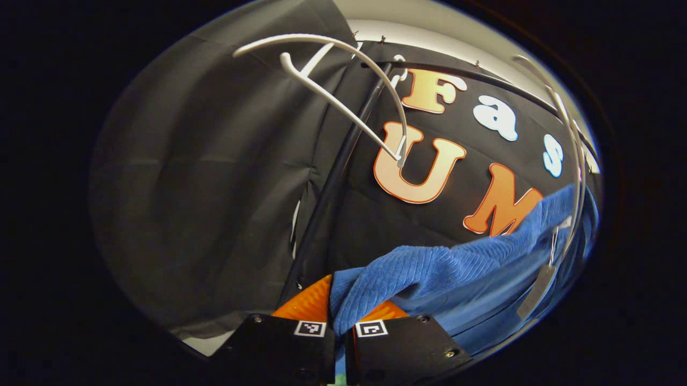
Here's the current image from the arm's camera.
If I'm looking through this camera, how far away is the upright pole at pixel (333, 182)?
257 mm from the camera.
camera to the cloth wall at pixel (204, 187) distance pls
Estimated at 333 mm.
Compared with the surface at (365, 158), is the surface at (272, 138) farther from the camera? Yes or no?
no
